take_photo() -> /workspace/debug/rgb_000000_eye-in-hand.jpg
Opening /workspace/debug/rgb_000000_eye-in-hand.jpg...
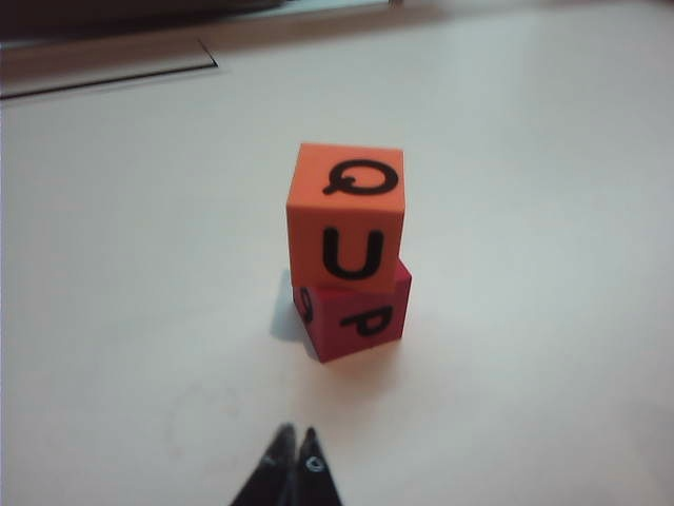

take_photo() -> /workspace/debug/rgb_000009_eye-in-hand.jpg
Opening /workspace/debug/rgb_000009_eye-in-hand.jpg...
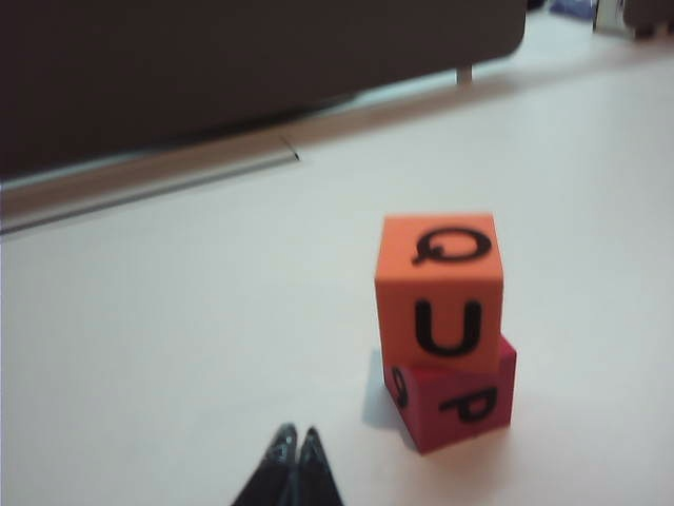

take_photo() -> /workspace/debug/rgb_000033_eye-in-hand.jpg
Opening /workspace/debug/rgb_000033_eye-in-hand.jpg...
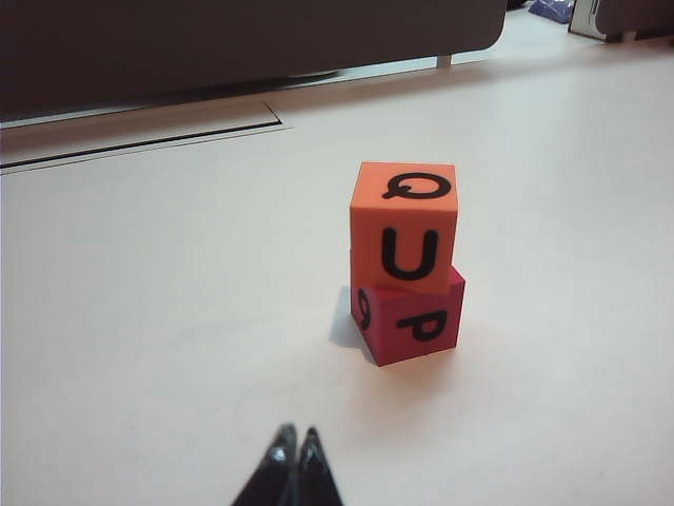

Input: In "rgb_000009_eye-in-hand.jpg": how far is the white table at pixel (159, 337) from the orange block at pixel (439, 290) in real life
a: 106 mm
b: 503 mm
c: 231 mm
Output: c
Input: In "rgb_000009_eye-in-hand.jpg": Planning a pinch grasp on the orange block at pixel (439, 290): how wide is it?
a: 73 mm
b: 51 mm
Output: b
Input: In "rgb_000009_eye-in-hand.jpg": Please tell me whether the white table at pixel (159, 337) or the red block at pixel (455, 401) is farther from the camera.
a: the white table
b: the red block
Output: a
